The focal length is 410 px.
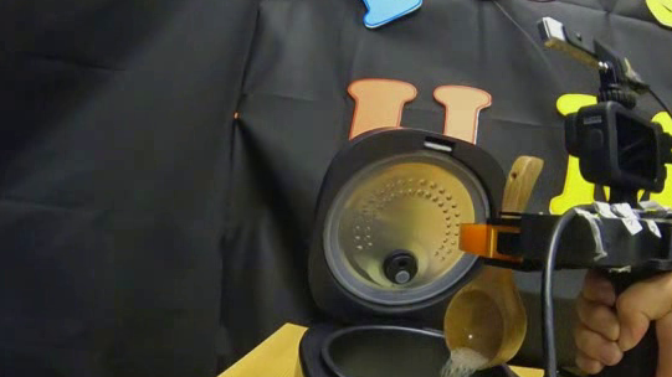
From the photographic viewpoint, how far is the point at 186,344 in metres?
0.838

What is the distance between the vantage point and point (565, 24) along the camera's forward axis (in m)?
0.722

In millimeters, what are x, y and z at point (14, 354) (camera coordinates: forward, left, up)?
(554, 680, -375)

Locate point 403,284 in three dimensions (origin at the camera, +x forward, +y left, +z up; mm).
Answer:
(435, -79, -123)

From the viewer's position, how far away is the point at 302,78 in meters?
0.936

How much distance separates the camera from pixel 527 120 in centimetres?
74.6

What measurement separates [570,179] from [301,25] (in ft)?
2.560

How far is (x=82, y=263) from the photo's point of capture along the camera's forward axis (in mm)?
686

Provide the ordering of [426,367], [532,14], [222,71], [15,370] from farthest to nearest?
[222,71] > [532,14] > [15,370] > [426,367]

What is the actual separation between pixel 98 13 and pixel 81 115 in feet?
0.891

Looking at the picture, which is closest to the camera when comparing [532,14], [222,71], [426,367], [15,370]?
[426,367]

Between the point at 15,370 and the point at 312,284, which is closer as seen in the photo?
the point at 312,284

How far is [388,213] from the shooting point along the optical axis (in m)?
0.421

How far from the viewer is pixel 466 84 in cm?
81.7

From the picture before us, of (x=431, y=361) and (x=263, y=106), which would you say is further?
(x=263, y=106)

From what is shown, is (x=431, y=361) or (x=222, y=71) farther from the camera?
(x=222, y=71)

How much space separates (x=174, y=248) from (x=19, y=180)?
39.4cm

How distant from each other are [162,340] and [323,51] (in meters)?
0.903

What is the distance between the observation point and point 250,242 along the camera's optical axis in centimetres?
90.6

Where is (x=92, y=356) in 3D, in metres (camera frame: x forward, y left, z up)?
(0.680, 0.542, -0.414)

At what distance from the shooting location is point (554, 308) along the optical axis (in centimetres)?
66.3

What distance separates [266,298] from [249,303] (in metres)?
0.047

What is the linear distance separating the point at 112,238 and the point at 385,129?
65.5 centimetres
